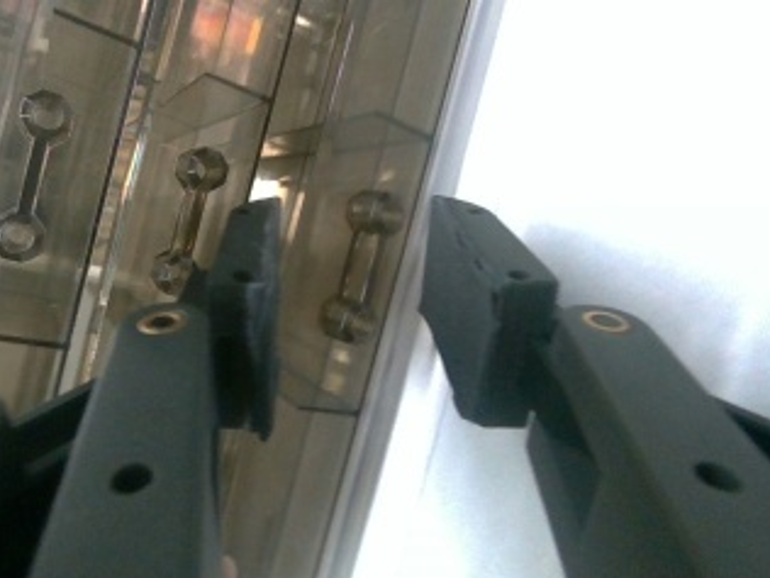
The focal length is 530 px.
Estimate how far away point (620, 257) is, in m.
0.088
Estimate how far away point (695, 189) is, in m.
0.081
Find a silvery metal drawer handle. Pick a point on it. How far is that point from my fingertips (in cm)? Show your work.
Where the fingertips would meet: at (342, 270), depth ≈ 10.8 cm
Silvery metal drawer handle: at (45, 113), depth ≈ 11.0 cm
Forward = object depth − fingertip depth = 11.0 − 10.8 = 0.2 cm
Right of the fingertips ≈ -6.2 cm
Down from the fingertips ≈ -3.3 cm
Distance = √(forward² + right² + down²) = √(0.2² + (-6.2)² + (-3.3)²) = 7.0 cm
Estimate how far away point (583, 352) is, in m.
0.066
